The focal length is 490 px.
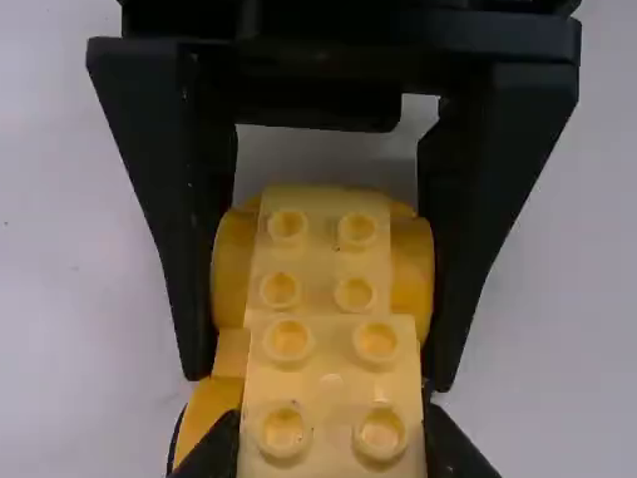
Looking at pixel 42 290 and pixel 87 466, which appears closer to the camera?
pixel 87 466

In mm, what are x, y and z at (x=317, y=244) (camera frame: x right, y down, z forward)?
(0, 1, 112)

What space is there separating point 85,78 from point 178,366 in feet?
0.431

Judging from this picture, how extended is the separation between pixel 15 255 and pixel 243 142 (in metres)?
0.086

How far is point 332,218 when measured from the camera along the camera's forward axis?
0.116m

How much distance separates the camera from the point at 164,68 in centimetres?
9.5

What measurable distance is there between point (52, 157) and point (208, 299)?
106 mm

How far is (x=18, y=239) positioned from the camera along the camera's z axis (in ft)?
0.543

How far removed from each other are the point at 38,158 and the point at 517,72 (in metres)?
0.167

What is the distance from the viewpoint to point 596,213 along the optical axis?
6.39 inches

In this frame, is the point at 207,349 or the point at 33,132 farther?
the point at 33,132

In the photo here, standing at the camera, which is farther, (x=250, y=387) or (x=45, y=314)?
(x=45, y=314)

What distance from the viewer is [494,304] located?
14.7cm

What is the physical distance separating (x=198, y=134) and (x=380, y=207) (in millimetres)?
45

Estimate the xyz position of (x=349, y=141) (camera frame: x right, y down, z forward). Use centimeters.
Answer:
(1.1, -3.6, 18.1)

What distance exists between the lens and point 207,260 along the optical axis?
116 mm

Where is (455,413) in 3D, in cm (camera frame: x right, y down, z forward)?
(3.8, 4.8, 13.2)

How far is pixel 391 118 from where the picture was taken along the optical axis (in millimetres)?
144

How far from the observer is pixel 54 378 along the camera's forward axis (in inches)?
5.55

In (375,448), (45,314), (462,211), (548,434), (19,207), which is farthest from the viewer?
(19,207)

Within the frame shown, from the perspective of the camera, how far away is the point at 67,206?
0.171 metres

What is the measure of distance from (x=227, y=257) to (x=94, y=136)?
0.104m

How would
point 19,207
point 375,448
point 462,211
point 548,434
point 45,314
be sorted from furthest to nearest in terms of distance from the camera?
point 19,207
point 45,314
point 548,434
point 462,211
point 375,448
